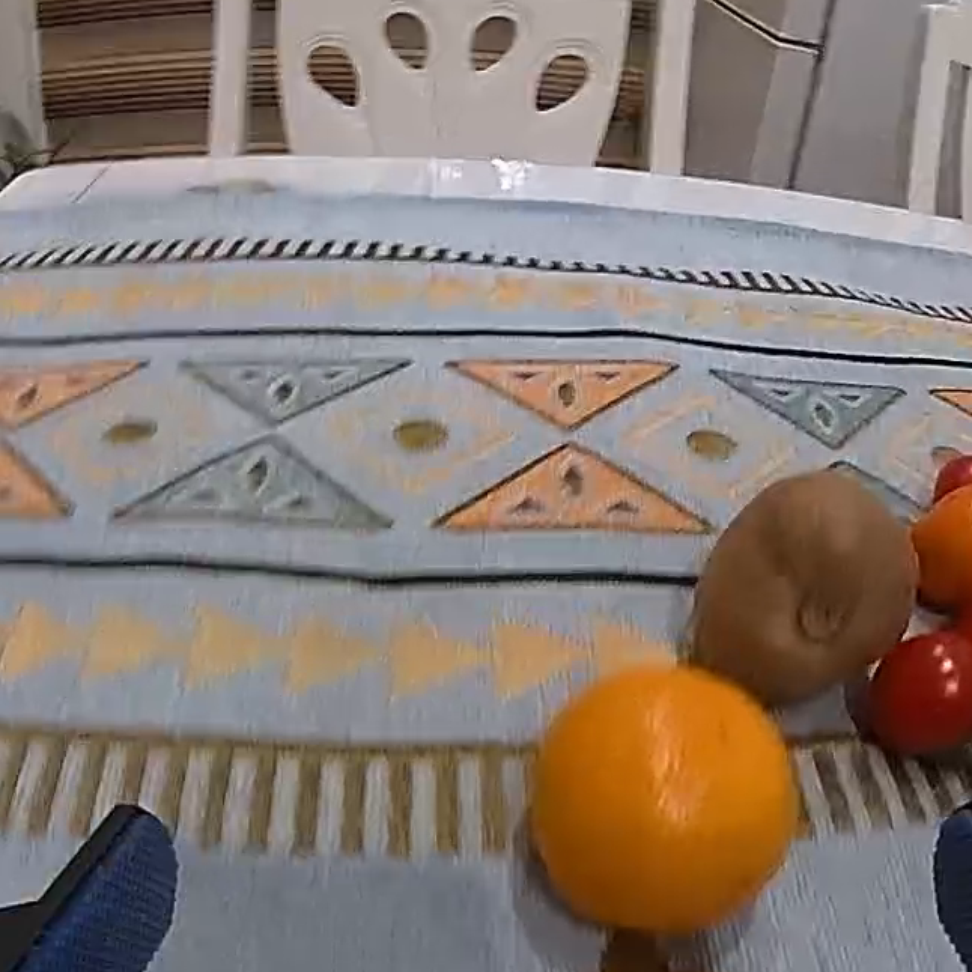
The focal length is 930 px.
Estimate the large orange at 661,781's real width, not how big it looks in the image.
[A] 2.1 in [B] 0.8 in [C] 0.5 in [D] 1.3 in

A

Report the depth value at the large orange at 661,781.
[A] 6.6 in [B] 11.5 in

A

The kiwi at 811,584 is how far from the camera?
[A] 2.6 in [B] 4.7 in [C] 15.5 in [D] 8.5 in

D

